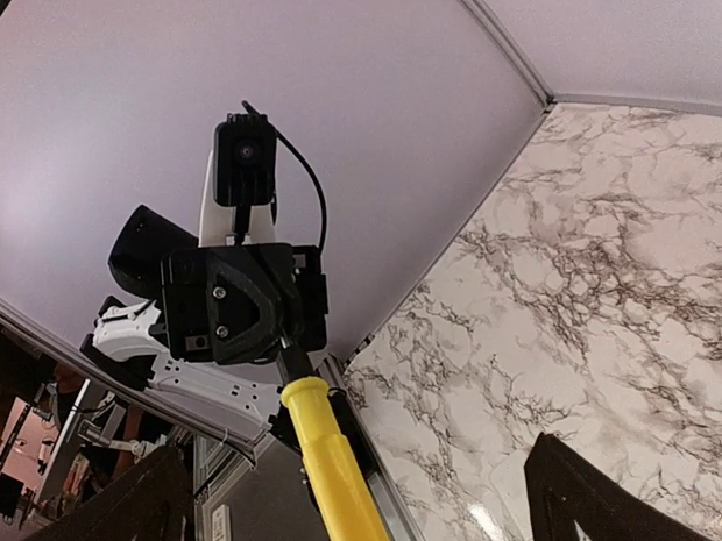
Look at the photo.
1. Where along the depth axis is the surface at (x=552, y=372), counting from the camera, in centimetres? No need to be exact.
43 centimeters
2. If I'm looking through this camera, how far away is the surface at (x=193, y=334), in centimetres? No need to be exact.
23 centimeters
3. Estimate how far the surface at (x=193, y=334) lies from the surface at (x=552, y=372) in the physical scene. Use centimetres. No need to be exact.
40 centimeters
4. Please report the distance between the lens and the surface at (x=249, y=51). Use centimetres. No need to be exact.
59 centimeters
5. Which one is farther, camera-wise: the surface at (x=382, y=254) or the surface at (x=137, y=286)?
the surface at (x=382, y=254)
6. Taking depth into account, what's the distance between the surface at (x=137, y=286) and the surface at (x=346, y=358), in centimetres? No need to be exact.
59 centimeters
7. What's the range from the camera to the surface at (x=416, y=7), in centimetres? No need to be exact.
65 centimeters
